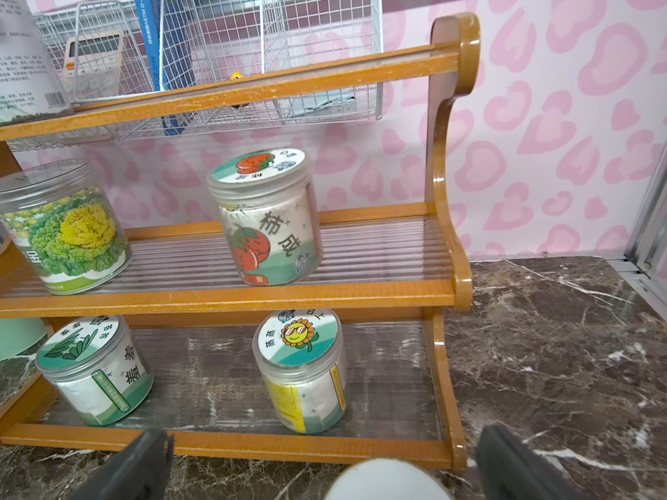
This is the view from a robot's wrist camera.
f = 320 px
depth of the spot at (24, 376) (millimetres): 436
spatial distance the spot at (502, 438) to the spot at (3, 335) (millimetres): 664
the spot at (161, 69) observed depth (millimetres): 321
more remote of the spot at (3, 335) and the spot at (502, 438): spot at (3, 335)
the spot at (5, 5) range from camera (millimetres): 243
the spot at (72, 76) or the spot at (467, 209) in front: spot at (72, 76)
straight-line distance the spot at (72, 76) to the spot at (467, 209) (millimetres): 589
